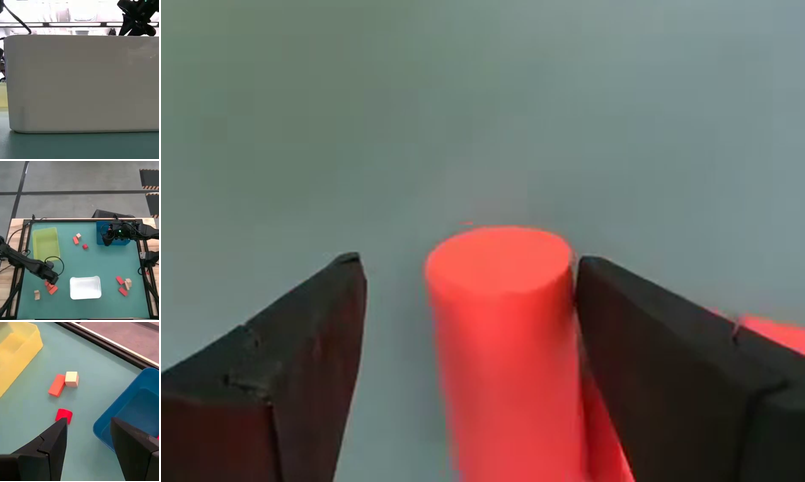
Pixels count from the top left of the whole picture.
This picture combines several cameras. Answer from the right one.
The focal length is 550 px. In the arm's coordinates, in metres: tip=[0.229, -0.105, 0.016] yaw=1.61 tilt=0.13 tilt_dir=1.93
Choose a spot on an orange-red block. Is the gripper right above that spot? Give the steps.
Orange-red block: at (502, 330)
Spot straight below the gripper: (474, 278)
Gap right in the picture ≈ 0.002 m
Gap up in the picture ≈ -0.004 m
Picture right, in the arm's axes = (cos(yaw), sin(yaw)) = (cos(1.61), sin(1.61)) = (-0.039, 0.999)
Picture up, in the arm's axes = (-sin(yaw), cos(yaw)) = (-0.999, -0.039)
Move = gap right * picture right + gap up * picture up = 0.002 * (-0.039, 0.999) + (-0.004) * (-0.999, -0.039) = (0.004, 0.002) m
Target = tip + move = (0.229, -0.105) + (0.004, 0.002) = (0.233, -0.103) m
Distance to move = sqrt(0.004^2 + 0.002^2) = 0.004 m
Lined up (within 0.02 m)? 0.004 < 0.02, so yes
